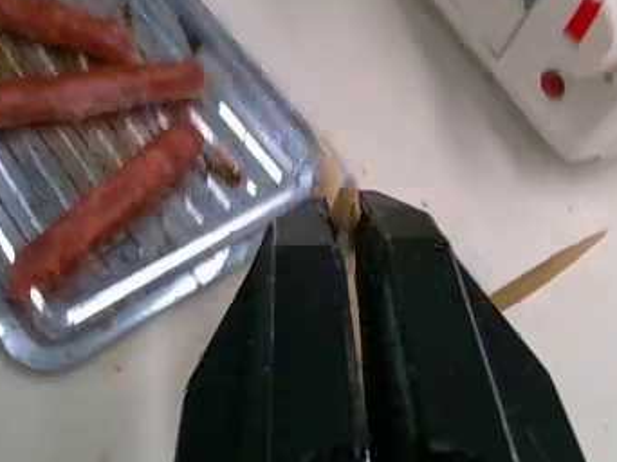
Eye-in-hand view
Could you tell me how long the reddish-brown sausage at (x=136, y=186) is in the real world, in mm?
Approximately 90 millimetres.
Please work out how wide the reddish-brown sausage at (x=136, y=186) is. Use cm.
Approximately 1.8 centimetres.
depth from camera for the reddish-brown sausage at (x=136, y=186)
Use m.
Approximately 0.258 metres.
